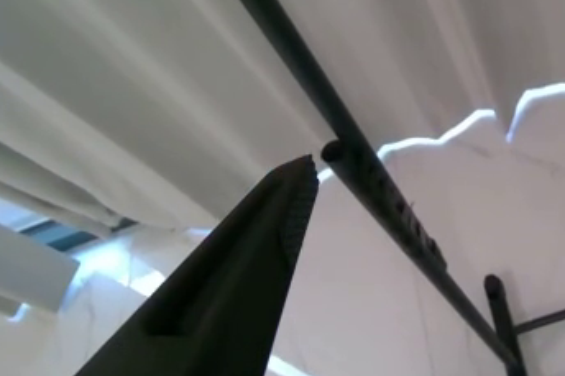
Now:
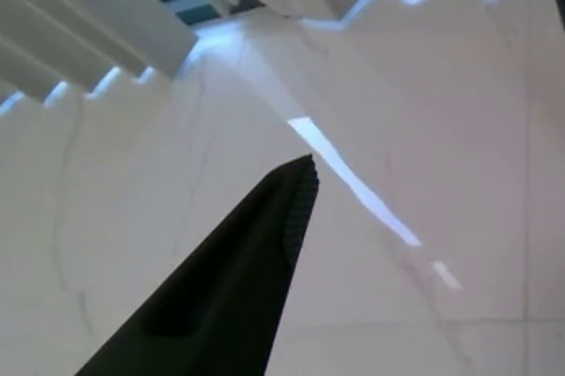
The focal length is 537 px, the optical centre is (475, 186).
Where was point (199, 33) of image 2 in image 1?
[78, 258]
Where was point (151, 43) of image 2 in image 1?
[25, 278]
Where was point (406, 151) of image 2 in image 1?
[316, 346]
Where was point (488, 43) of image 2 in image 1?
[371, 230]
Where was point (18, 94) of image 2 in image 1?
out of view
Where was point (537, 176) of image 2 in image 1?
[437, 348]
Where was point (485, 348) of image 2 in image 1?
out of view
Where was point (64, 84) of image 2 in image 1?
out of view
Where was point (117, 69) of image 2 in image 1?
out of view
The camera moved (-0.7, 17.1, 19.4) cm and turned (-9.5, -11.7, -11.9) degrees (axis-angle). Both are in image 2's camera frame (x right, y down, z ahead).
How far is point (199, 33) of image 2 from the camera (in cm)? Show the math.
Same point in image 1: (78, 258)
Lens distortion: small
Corrected for the turn = (78, 258) rotated by (9.5, 11.7, 11.9) degrees = (229, 102)
Shift in y = 102 - 33 = 69 px
Pixels from centre = 102 - 186 = -84 px
Depth = (focal length · move down - pixels from centre · move ahead) / shift = (537 · 17.1 - (-84) · 19.4) / 69 = (9182.7 - (-1629.6)) / 69 = 10812.3 / 69 = 156.7 cm
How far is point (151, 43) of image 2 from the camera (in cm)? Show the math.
Same point in image 1: (25, 278)
Lens distortion: too large to triangulate
Estimated depth ≈ 144.9 cm
